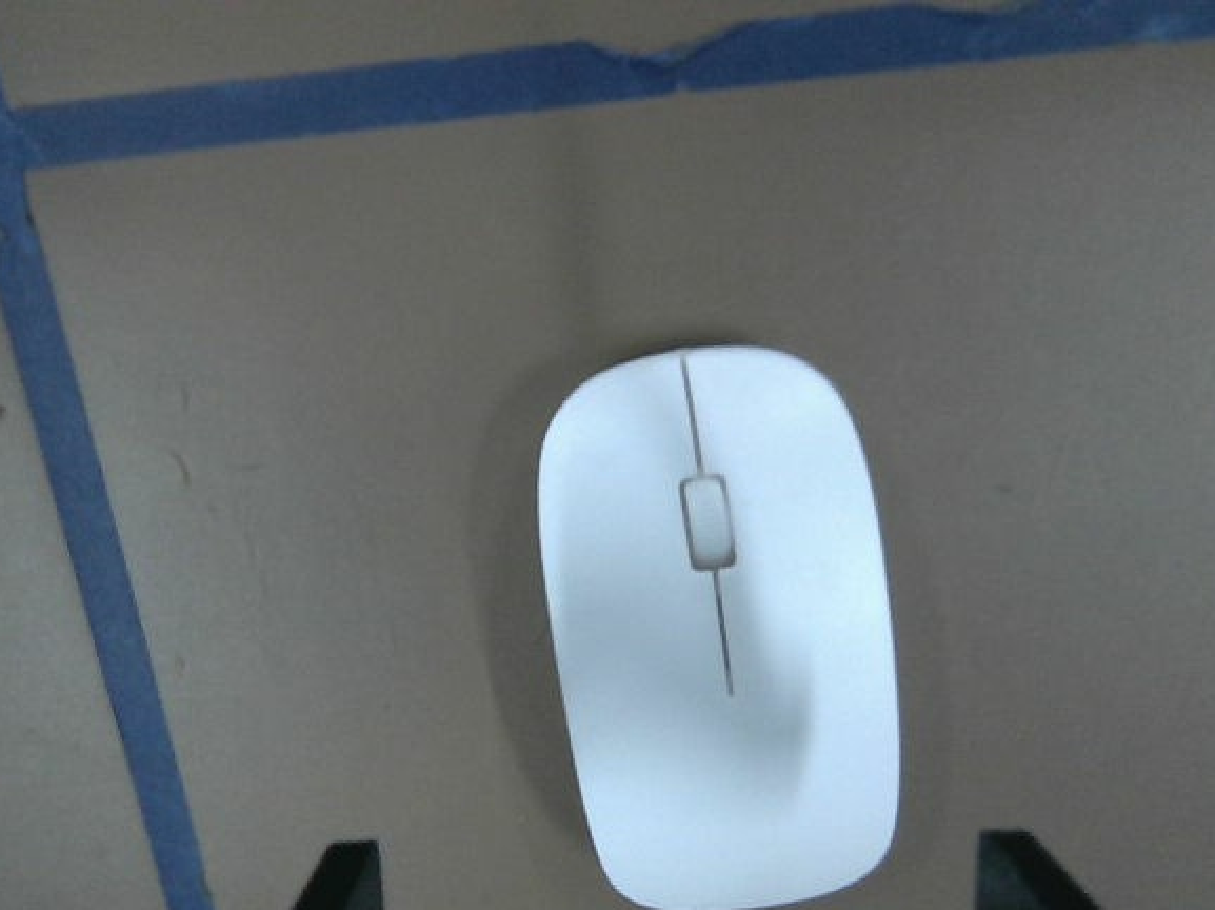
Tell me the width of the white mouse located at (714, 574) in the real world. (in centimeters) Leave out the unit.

5.7

